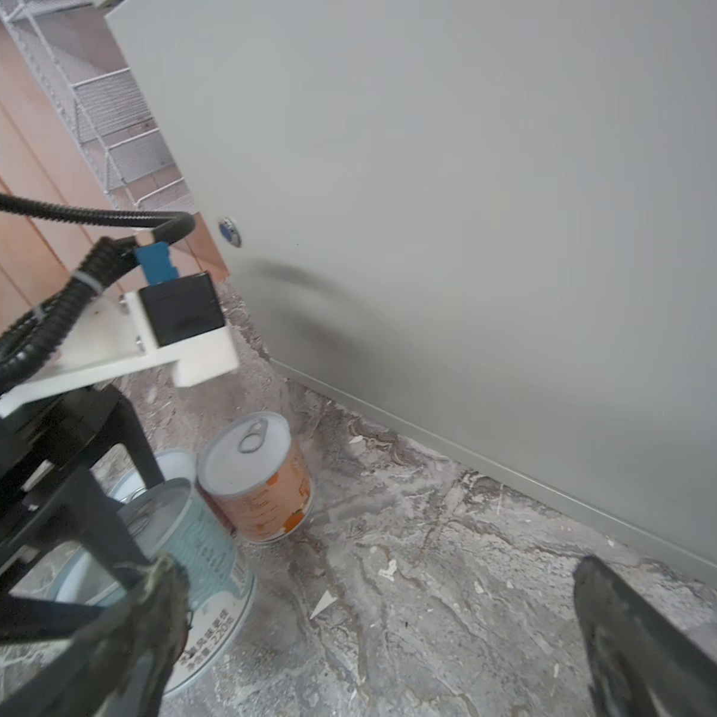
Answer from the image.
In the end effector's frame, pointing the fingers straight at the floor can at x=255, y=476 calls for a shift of 8 centimeters left and 12 centimeters down.
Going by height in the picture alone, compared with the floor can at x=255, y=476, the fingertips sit lower.
